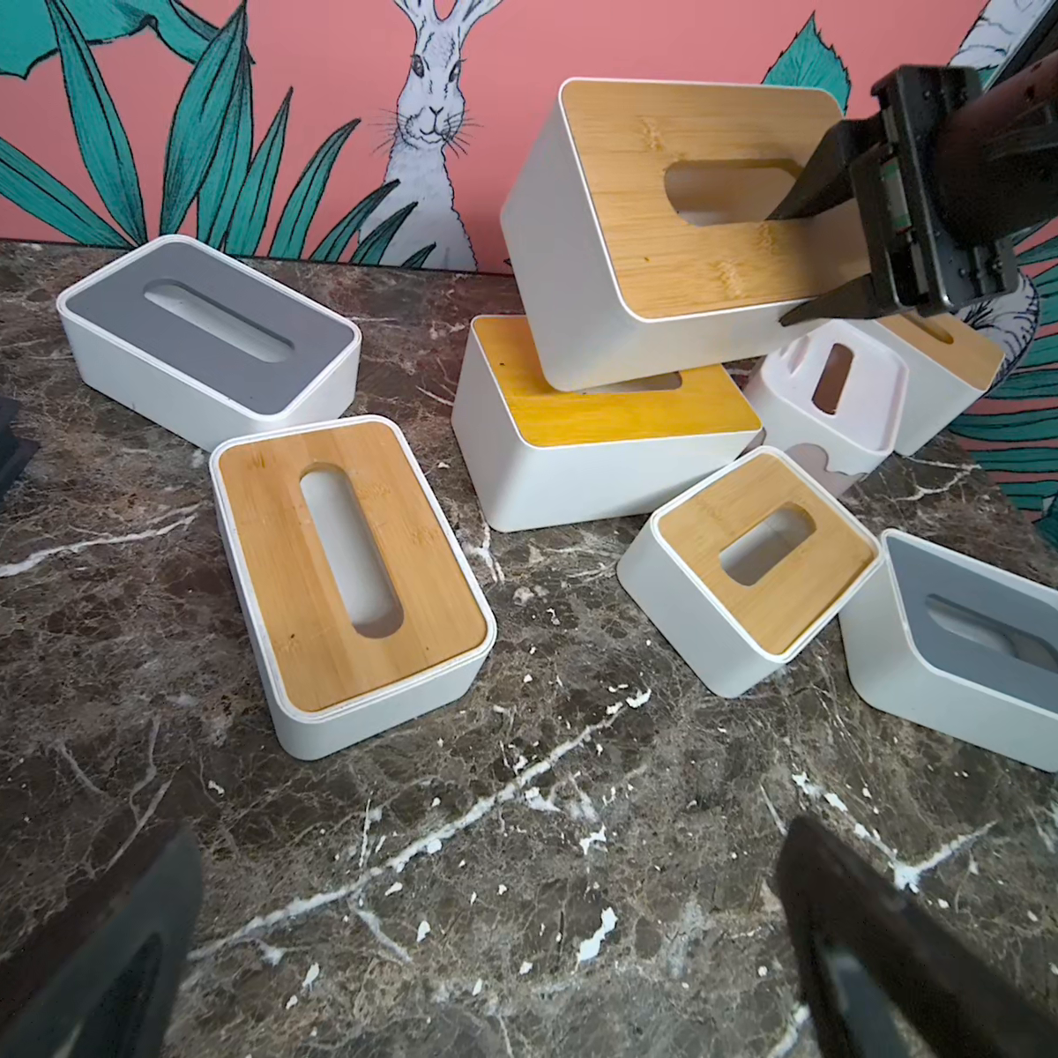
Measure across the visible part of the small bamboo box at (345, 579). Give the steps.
Physical size: about 12.4 cm
Endpoints: (243, 607), (459, 549)
Size in pixels = sqrt((459 - 243)^2 + (607 - 549)^2) = 224 px
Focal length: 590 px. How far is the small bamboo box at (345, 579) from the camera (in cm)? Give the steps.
Depth = focal length * physical size / size in pixels = 590 * 12.4 / 224 = 32.7 cm
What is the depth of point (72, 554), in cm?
36.3
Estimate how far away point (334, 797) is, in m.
0.322
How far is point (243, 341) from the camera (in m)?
0.426
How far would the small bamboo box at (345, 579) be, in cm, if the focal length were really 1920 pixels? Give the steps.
Depth = focal length * physical size / size in pixels = 1920 * 12.4 / 224 = 106.3 cm
